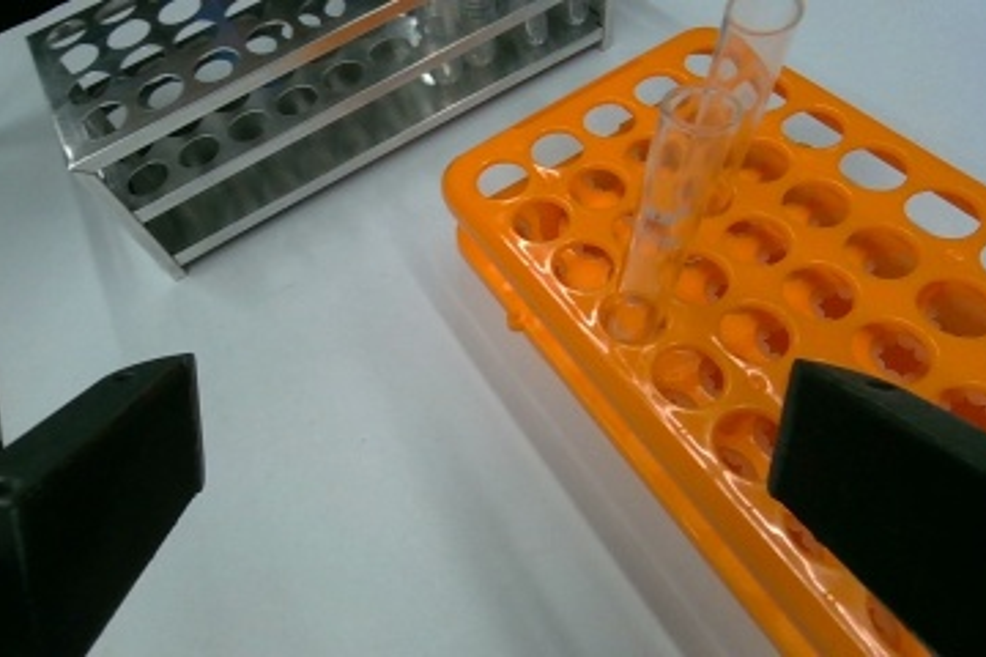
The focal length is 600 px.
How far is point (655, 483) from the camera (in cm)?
17.2
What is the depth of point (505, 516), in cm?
19.5
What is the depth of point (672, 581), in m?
0.176
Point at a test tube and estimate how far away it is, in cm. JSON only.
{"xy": [699, 113], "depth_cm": 11.9}
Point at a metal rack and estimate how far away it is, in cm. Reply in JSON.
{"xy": [245, 138], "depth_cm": 26.0}
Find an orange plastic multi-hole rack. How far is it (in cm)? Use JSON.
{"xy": [844, 269], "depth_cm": 16.4}
